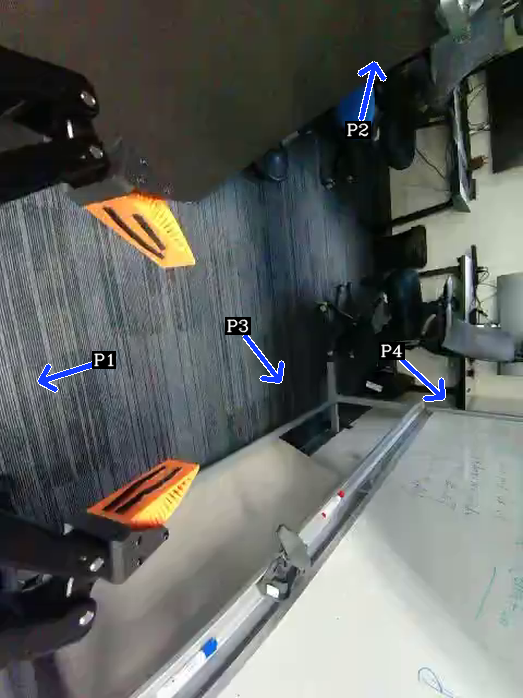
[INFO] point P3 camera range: 161 cm
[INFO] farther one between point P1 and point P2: point P1
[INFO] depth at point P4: 246 cm
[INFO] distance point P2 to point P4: 265 cm
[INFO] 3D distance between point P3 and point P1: 116 cm
